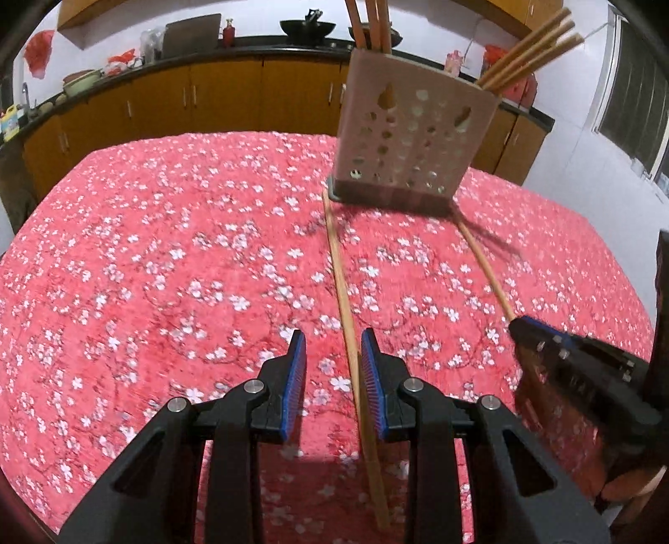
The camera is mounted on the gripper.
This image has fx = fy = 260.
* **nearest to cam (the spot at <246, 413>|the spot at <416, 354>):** The spot at <246, 413>
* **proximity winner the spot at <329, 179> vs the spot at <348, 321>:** The spot at <348, 321>
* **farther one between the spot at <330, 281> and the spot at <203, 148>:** The spot at <203, 148>
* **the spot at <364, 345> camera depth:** 4.3 inches
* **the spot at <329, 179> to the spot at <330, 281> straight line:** 5.3 inches
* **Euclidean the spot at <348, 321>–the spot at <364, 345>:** 1.8 inches
